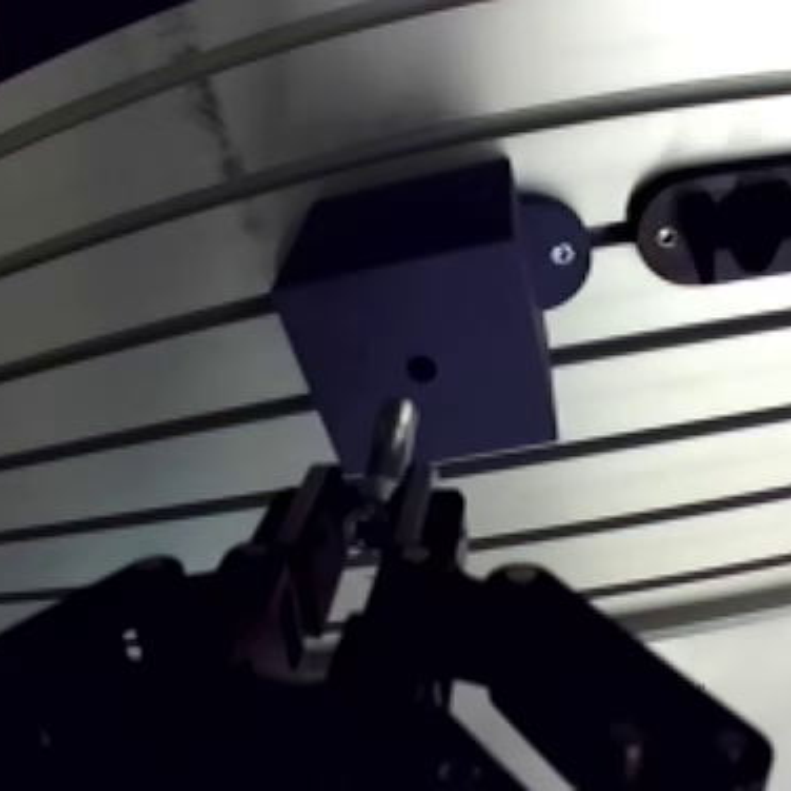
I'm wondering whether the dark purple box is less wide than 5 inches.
yes
